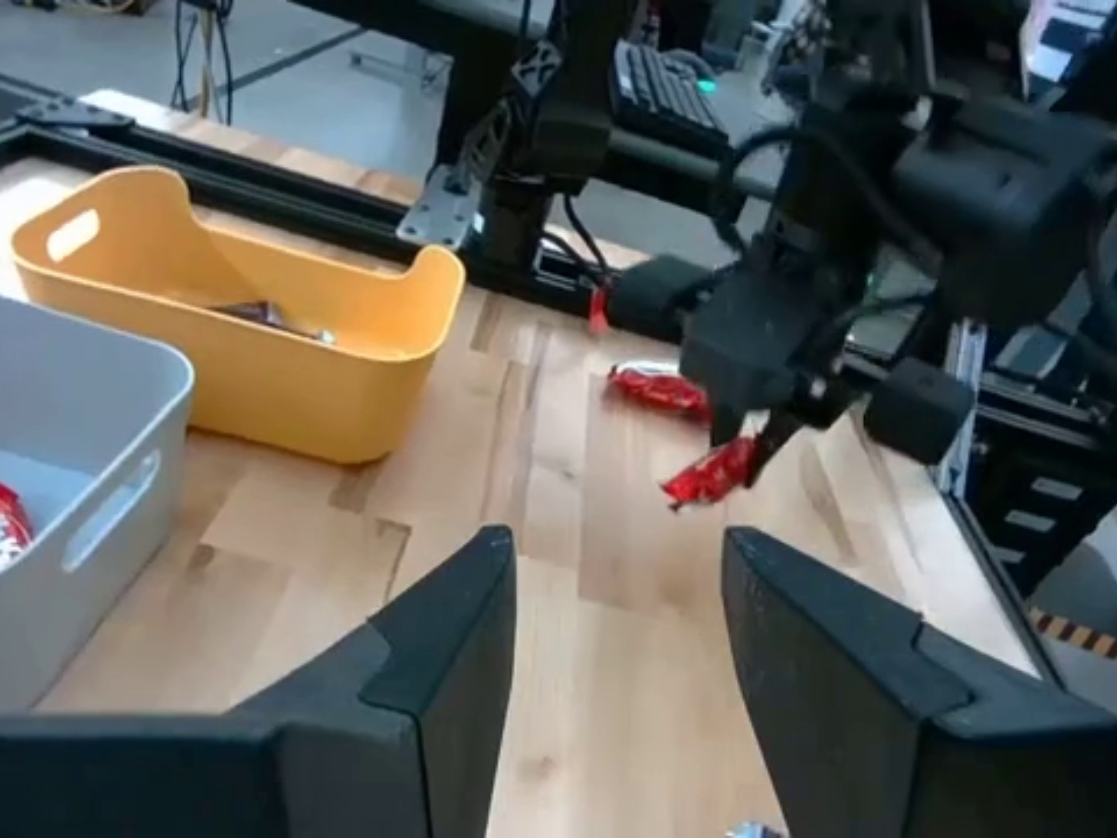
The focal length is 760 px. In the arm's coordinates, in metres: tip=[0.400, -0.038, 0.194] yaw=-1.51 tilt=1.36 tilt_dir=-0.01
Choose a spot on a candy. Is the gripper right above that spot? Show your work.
Candy: at (708, 473)
Where the gripper would land: below the image
Gap right in the image ≈ 0.125 m
Gap up in the image ≈ 0.261 m
Image right, in the arm's axes = (cos(yaw), sin(yaw)) = (cos(-1.51), sin(-1.51)) = (0.061, -0.998)
Image up, in the arm's axes = (-sin(yaw), cos(yaw)) = (0.998, 0.061)
Move = gap right × image right + gap up × image up = 0.125 × (0.061, -0.998) + 0.261 × (0.998, 0.061) = (0.268, -0.109) m
Target = tip + move = (0.400, -0.038) + (0.268, -0.109) = (0.668, -0.147) m
Distance to move = √(0.268² + (-0.109)²) = 0.289 m
Lined up (within 0.02 m)? 0.289 ≥ 0.02, so no
